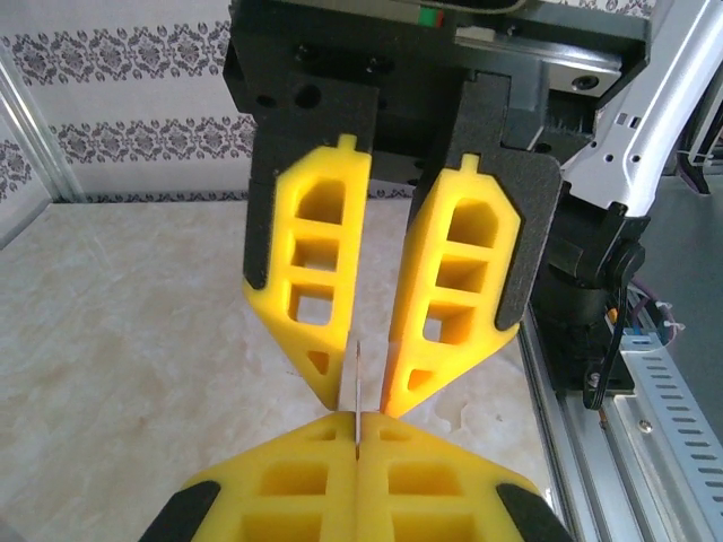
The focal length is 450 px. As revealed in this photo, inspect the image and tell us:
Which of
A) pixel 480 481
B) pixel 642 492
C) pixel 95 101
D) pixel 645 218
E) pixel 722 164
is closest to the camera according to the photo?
pixel 480 481

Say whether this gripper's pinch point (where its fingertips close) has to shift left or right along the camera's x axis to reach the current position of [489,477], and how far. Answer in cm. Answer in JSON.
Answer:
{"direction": "right", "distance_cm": 1.9}

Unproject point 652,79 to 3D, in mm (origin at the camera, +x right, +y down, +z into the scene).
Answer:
(214, -140, 314)

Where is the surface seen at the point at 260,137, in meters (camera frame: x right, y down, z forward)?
(-0.021, -0.030, 0.098)

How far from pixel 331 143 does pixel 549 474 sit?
0.355m

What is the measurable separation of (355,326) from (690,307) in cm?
36.1

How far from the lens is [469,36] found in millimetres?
101

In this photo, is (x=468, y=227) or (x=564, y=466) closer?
(x=468, y=227)

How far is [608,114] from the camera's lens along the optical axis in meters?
0.341

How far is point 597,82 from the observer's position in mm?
108

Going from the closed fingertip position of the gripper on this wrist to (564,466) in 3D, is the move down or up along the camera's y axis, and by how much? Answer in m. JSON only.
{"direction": "down", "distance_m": 0.120}

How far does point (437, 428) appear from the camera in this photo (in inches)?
15.32

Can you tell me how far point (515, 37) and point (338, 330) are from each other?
80 mm

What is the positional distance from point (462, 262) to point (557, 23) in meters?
0.057

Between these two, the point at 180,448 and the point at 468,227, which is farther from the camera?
the point at 180,448

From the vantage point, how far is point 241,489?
6.3 cm

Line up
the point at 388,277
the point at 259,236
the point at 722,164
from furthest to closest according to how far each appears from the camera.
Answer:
1. the point at 722,164
2. the point at 388,277
3. the point at 259,236

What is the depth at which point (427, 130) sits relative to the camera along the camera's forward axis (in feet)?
0.416

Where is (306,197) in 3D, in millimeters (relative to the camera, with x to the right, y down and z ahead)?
(-11, -18, 104)

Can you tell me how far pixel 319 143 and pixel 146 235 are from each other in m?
0.627

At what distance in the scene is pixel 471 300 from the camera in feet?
0.337

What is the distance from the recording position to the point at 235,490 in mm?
62

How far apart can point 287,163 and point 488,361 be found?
15.23 inches

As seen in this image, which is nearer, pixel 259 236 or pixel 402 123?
pixel 259 236

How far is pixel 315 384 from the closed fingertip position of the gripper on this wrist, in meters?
0.018

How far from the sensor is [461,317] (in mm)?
110

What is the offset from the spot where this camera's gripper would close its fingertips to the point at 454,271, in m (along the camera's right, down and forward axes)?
(0.024, -0.035, 0.016)
